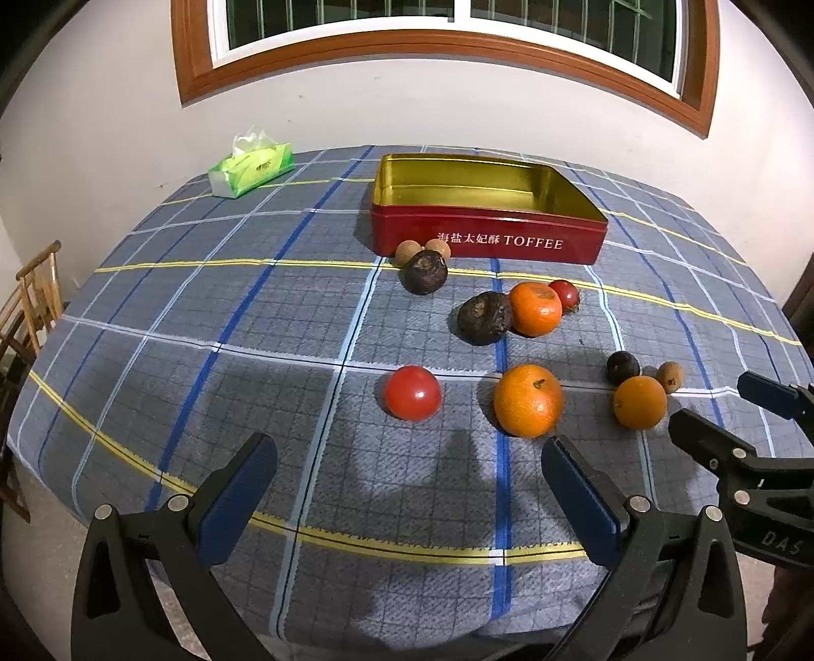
Physically, between the red tomato at <411, 389> and the green tissue pack, the wider object is the green tissue pack.
Left/right direction to push the red tomato at <411, 389> to the green tissue pack: left.
the depth move for the green tissue pack to reach the red tomato at <411, 389>, relative to the camera, is closer
Considering only the image's vertical axis, the way the green tissue pack lies from the red tomato at <411, 389> is up.
